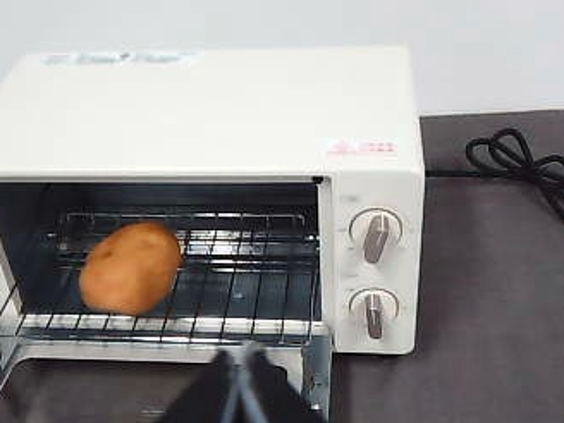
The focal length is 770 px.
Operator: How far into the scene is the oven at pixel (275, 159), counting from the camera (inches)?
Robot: 21.6in
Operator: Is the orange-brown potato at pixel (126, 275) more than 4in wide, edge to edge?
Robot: no
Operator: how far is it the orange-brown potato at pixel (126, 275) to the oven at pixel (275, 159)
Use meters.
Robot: 0.143m
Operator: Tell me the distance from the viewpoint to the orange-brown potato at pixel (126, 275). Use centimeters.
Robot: 57.9cm
